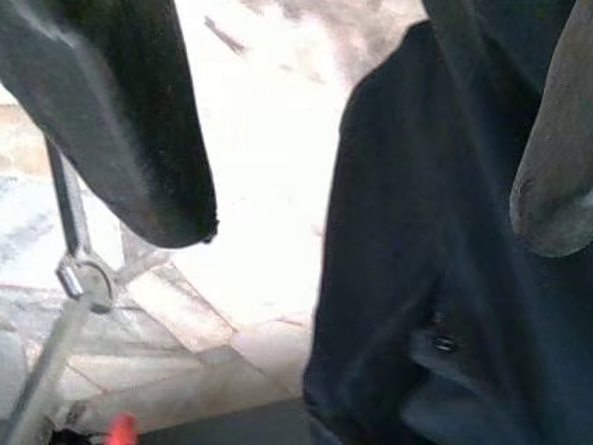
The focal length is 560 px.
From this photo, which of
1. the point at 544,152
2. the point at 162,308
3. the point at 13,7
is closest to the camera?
the point at 13,7

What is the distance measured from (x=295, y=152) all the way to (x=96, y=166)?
32.39 inches

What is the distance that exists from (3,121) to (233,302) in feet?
1.625

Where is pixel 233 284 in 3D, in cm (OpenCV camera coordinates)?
(-11.8, 12.0, 108.7)

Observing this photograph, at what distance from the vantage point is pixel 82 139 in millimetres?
68

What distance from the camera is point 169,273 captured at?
1.073 m

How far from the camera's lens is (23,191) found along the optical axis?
3.174 ft

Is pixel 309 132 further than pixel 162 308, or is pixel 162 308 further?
pixel 162 308

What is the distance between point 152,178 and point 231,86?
0.775m

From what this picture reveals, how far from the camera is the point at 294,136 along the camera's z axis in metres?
0.871

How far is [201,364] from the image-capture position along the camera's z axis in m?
1.266

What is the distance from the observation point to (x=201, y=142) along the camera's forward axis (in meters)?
0.090

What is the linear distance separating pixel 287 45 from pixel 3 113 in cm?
43.3

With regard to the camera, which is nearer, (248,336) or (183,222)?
(183,222)

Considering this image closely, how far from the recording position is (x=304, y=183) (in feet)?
3.033

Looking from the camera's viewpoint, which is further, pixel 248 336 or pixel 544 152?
pixel 248 336

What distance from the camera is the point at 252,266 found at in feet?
3.454

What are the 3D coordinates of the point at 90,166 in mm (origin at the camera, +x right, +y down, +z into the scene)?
(-25, -7, 72)

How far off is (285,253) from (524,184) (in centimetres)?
93.6

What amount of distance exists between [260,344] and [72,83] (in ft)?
3.882

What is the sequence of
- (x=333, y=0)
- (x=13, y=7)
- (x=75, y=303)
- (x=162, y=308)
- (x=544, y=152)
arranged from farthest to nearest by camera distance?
(x=162, y=308) > (x=333, y=0) > (x=75, y=303) > (x=544, y=152) > (x=13, y=7)

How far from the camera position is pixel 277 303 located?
112.0 cm

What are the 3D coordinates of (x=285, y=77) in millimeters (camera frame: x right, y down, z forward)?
(-12, -201, 810)
